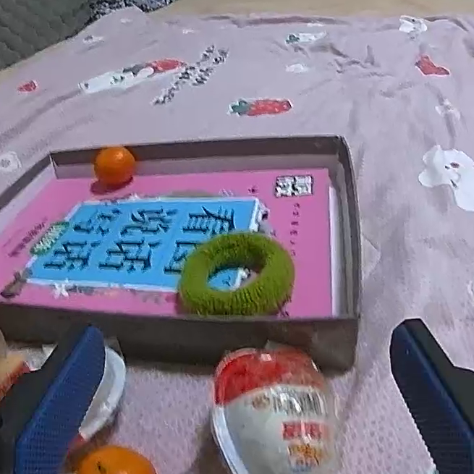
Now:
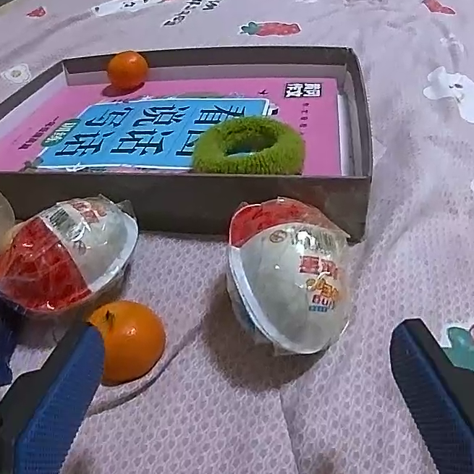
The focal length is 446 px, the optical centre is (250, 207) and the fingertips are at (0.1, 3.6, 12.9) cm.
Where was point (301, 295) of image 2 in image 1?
[284, 459]
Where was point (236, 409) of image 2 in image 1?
out of view
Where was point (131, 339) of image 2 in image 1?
out of view
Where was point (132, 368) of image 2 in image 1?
out of view
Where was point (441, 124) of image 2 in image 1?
[437, 218]
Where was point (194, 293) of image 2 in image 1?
[184, 433]
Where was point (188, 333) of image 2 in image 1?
out of view
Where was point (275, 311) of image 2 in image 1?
[260, 472]
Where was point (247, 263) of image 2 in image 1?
[231, 425]
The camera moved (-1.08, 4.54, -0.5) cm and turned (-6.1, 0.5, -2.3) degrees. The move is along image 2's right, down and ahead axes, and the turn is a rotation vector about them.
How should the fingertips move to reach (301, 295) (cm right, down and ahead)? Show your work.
Same point in image 1: (284, 459)
Lens distortion: too large to triangulate
Depth by eye ≈ 16.0 cm
Right of the camera = (x - centre x) · depth / focal length = (301 - 250) · 16.0 / 446 = 1.8 cm
Down from the camera = (y - centre y) · depth / focal length = (295 - 207) · 16.0 / 446 = 3.2 cm
From the fingertips = (right, down, depth) - fingertips = (1.8, 3.2, 16.0) - (0.1, 3.6, 12.9) = (1.7, -0.4, 3.1) cm
Between the fingers? no
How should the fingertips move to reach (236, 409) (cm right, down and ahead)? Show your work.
Same point in image 1: out of view, so can't triangulate
Depth by eye ≈ 16.3 cm
Right of the camera ≈ -0.6 cm
Down from the camera ≈ 7.9 cm
From the fingertips = (right, down, depth) - fingertips = (-0.6, 7.9, 16.3) - (0.1, 3.6, 12.9) = (-0.7, 4.3, 3.4) cm
Between the fingers? no
